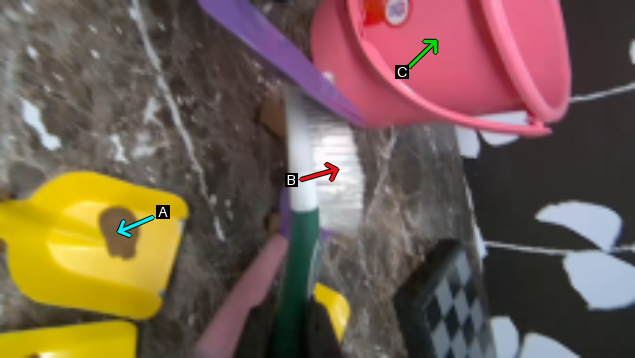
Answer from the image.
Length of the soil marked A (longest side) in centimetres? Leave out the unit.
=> 3.2
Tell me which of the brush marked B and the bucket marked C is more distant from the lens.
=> bucket
